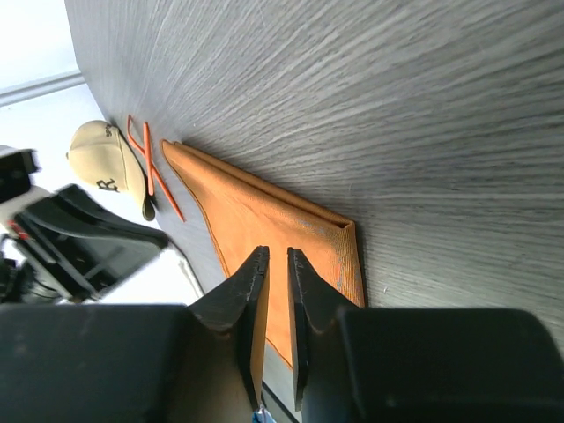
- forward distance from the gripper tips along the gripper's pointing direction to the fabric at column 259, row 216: 0.06 m.
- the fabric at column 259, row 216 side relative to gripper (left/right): Left.
